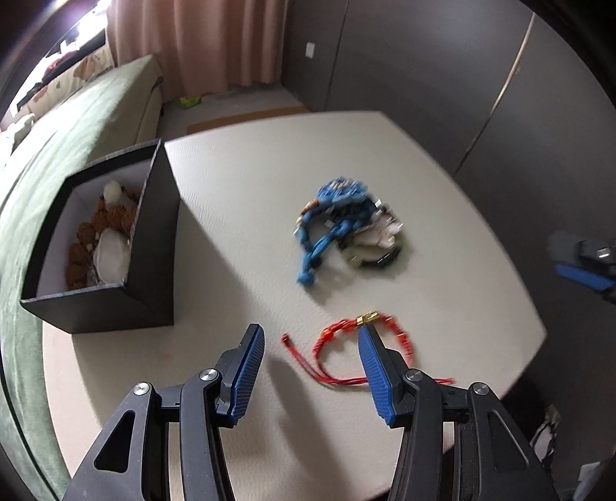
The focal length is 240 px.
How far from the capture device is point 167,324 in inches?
4.80

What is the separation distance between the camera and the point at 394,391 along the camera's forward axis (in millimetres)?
70

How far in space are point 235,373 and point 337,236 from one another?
0.355 ft

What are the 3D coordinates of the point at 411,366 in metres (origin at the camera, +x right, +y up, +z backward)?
(0.063, -0.061, -0.129)

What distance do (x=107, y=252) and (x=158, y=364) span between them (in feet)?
0.30

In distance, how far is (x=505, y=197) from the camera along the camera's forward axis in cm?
39.6

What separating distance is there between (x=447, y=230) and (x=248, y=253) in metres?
0.17

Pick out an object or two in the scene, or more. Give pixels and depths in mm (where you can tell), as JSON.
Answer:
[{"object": "blue knotted cord bracelet", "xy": [327, 235]}, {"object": "green bed", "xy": [57, 146]}, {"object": "black box", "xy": [154, 247], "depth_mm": 111}, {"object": "red string bracelet", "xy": [346, 346]}, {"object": "brown bead bracelet", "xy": [83, 247]}, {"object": "white table", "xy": [238, 184], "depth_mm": 186}]

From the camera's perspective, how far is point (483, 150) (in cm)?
40.3

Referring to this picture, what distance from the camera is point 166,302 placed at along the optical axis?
12.0 cm

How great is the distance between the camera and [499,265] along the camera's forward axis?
17.5 centimetres

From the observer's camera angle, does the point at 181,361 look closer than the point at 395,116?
Yes

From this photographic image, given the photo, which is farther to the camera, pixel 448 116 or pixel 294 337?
pixel 448 116

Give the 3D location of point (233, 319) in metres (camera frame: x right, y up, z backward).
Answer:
(-0.045, -0.030, -0.133)

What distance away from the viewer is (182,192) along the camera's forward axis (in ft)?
0.58

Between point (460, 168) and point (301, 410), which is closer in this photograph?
point (301, 410)

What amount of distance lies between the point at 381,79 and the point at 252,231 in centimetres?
79.1

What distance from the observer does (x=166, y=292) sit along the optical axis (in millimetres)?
122
